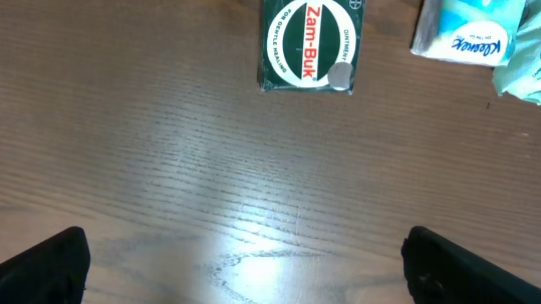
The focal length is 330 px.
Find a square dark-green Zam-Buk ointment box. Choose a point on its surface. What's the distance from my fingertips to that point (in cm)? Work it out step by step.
Where the fingertips would meet: at (238, 246), depth ≈ 9.5 cm
Square dark-green Zam-Buk ointment box: at (312, 15), depth ≈ 19.8 cm
Ahead = object depth - fingertip depth = 19.8 - 9.5 = 10.3 cm
Right of the fingertips ≈ 4.4 cm
Down from the fingertips ≈ -10.4 cm
Straight-line distance = √(ahead² + right² + down²) = √(10.3² + 4.4² + (-10.4)²) = 15.3 cm
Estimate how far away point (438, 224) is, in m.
0.260
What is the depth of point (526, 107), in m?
0.232
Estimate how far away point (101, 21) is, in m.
0.225
